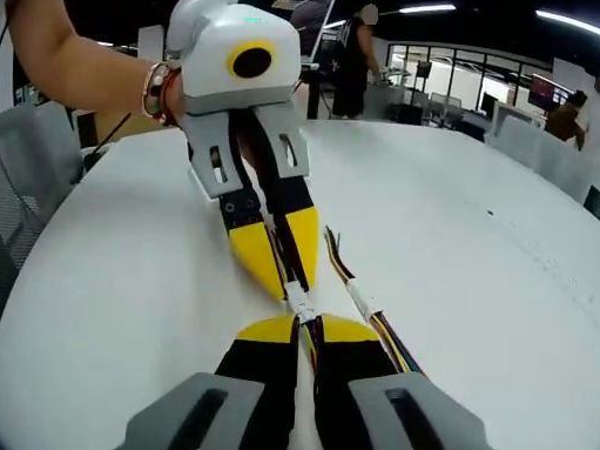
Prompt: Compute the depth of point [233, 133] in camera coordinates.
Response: It's 16.3 cm away.

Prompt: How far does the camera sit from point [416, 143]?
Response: 54.2 cm.

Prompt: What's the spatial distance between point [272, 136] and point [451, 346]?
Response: About 19.1 cm, straight-line.

